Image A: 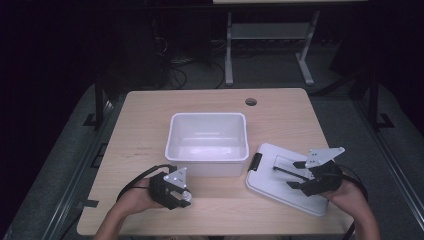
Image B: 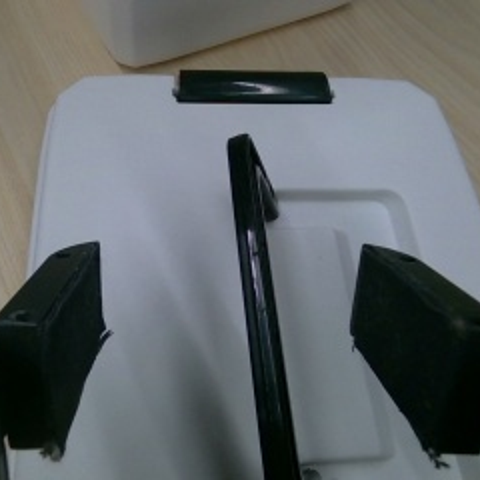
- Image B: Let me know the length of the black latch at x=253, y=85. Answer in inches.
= 2.6
